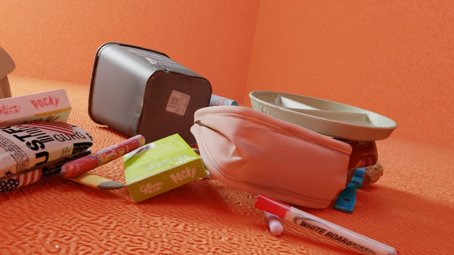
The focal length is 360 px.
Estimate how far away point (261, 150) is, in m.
0.47
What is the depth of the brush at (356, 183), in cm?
59.8
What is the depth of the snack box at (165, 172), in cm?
46.7
